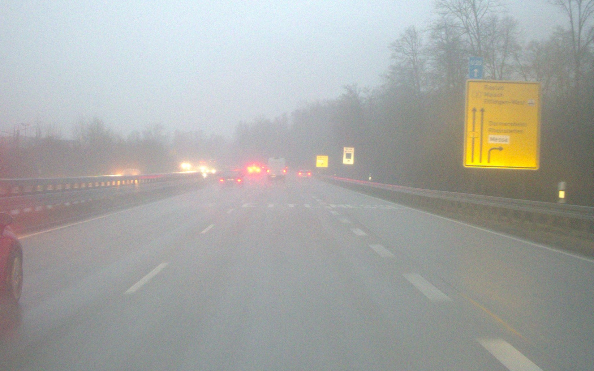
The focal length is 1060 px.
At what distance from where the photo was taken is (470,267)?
139 ft

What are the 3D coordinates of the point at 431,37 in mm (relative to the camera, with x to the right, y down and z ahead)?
(5457, -5730, 42468)

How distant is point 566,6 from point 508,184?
7.26 m

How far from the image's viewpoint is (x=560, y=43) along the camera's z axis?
41.9m

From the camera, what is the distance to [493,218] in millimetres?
42397

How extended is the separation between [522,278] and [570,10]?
10.7m

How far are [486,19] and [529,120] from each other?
14.3 feet

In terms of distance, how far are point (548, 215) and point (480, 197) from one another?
280cm

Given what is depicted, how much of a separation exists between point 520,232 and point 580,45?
7.67 metres

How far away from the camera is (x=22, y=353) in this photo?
8837 millimetres

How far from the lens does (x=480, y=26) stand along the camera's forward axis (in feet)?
138

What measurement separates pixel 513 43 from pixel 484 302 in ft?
33.8

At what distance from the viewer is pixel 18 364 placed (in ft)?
26.6

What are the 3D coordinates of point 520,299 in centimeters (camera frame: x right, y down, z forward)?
(897, 467, 4217)

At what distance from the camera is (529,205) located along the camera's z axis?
4221 centimetres

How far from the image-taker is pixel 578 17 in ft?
136

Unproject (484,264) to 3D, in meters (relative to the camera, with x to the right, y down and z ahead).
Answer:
(7.57, 3.27, 42.35)

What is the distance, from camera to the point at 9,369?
801 centimetres
